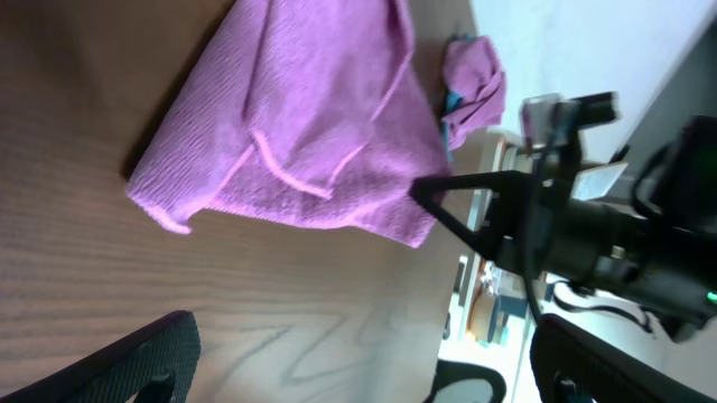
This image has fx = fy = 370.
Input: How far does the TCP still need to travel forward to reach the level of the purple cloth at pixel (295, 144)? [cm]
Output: 16.5 cm
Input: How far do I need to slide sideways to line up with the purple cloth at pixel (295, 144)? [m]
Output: Left: 0.044 m
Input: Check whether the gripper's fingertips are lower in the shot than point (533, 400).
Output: No
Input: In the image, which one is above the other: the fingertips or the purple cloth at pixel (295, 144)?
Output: The purple cloth at pixel (295, 144)
